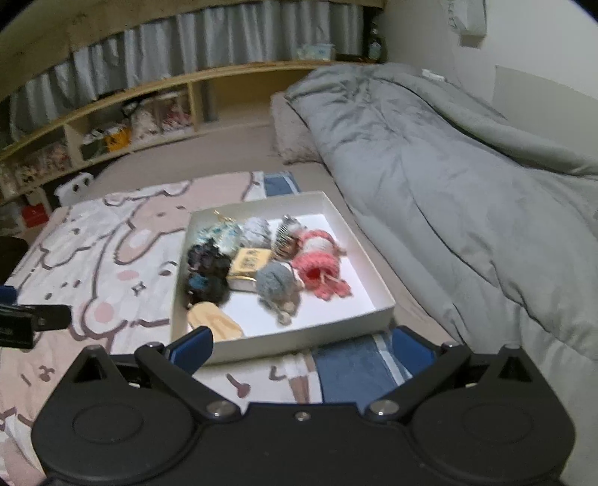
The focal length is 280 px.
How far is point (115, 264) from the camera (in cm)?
46.0
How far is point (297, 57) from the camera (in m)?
1.197
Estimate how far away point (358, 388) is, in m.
0.282
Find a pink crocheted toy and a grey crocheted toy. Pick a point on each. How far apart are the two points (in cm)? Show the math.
Pink crocheted toy: at (316, 264), depth ≈ 37.2 cm
Grey crocheted toy: at (277, 286), depth ≈ 34.7 cm
Gap across the image ≈ 5.8 cm
Depth gap = 37.2 − 34.7 = 2.5 cm
Straight-line distance = √(gap across the image² + depth gap²) = √(5.8² + 2.5²) = 6.3 cm
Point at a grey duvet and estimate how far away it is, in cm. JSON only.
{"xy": [480, 211], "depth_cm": 32.8}
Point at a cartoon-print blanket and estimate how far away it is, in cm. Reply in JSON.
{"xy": [104, 257], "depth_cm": 47.3}
